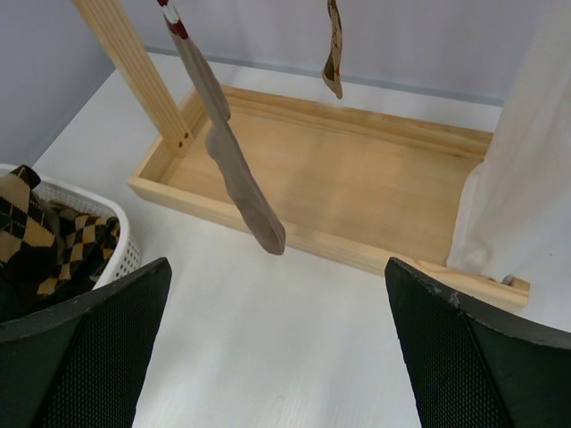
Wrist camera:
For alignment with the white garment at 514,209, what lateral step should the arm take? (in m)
Right: 0.230 meters
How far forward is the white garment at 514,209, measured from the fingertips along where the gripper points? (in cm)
Approx. 14.4 centimeters
